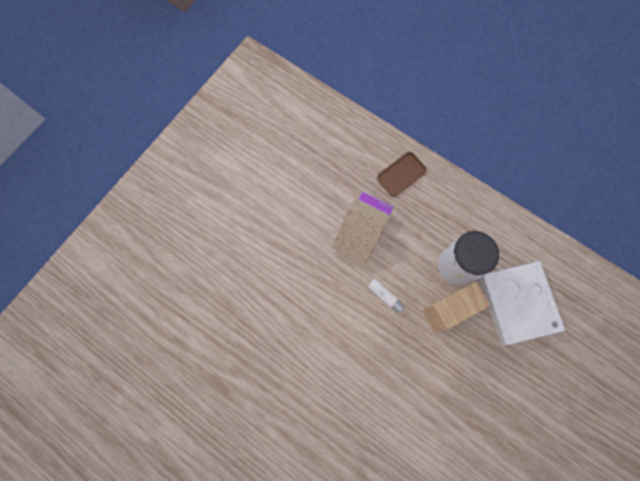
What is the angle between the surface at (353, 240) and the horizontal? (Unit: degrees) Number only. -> 49
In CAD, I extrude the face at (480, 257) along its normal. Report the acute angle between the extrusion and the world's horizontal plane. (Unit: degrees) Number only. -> 90
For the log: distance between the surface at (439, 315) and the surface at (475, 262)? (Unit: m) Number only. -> 0.091
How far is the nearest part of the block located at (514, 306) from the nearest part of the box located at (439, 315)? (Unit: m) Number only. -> 0.030
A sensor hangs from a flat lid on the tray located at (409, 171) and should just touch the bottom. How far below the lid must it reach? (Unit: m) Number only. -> 0.008
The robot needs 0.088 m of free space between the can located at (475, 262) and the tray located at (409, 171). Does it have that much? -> Yes.
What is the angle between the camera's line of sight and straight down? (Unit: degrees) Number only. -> 13
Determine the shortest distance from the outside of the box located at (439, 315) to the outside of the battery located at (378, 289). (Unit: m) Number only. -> 0.029
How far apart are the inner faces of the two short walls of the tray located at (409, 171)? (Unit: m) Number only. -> 0.078
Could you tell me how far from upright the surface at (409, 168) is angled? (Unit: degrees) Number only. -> 89
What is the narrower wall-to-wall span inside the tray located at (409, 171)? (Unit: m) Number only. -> 0.047
